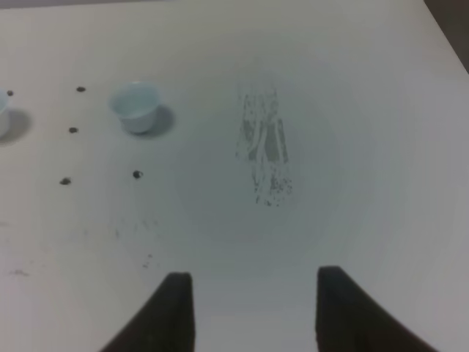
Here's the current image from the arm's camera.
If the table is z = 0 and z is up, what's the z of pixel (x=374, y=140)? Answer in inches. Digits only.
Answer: 0.0
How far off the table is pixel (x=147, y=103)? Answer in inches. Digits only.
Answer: 1.2
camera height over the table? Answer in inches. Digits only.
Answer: 13.7
